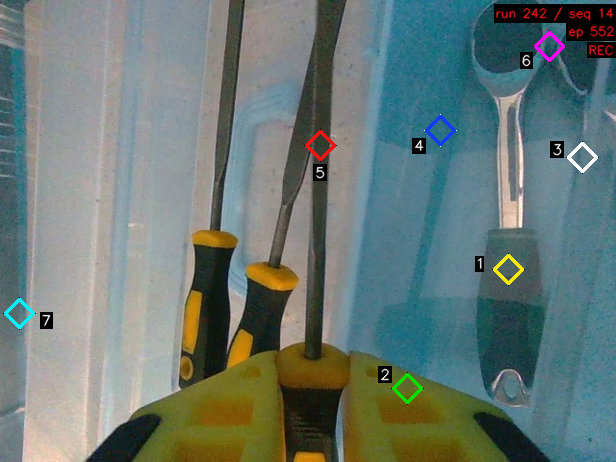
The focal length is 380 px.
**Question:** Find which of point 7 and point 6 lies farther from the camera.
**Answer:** Point 7, I'd say.

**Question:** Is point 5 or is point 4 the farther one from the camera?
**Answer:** The farther one is point 4.

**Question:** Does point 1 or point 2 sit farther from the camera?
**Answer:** The farther one is point 1.

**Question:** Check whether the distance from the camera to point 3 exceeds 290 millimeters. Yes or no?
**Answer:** no

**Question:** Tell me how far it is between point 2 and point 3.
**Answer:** I get 114 millimeters.

